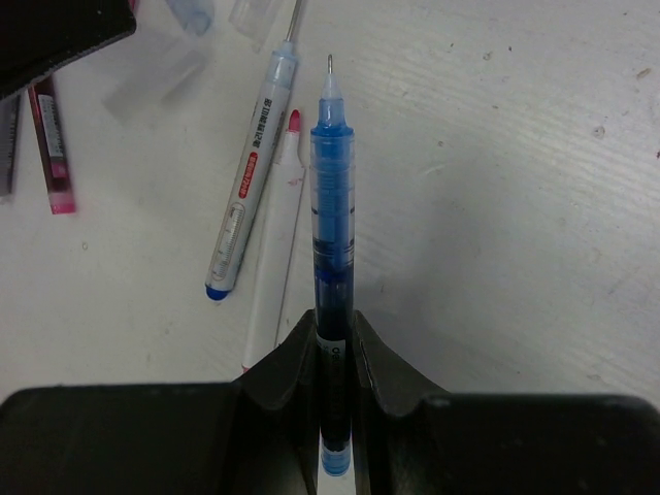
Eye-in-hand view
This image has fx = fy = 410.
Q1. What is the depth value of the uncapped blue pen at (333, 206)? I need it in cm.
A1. About 8.8cm

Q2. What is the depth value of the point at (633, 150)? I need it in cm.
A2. About 12.1cm

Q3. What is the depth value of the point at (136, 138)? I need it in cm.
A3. About 18.6cm

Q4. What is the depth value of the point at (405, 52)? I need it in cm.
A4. About 13.9cm

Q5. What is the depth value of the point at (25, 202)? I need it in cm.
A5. About 22.1cm

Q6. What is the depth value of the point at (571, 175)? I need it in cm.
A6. About 12.8cm

